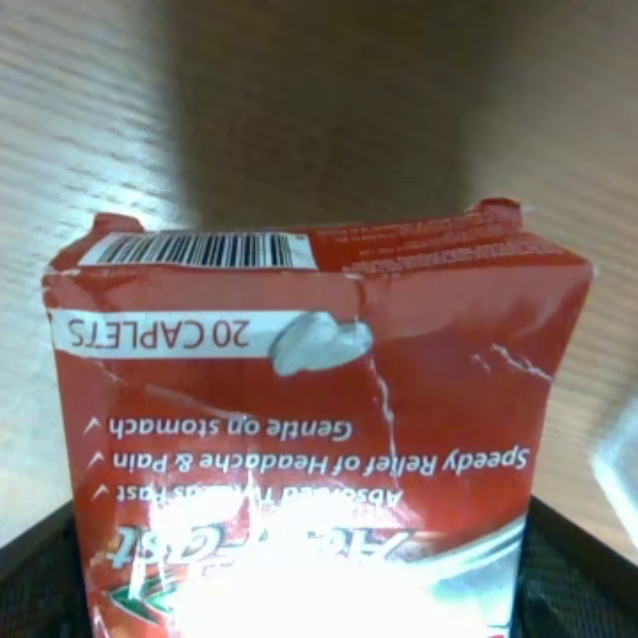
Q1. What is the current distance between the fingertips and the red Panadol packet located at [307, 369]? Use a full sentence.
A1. The straight-line distance between the gripper tips and the red Panadol packet located at [307, 369] is 38 millimeters.

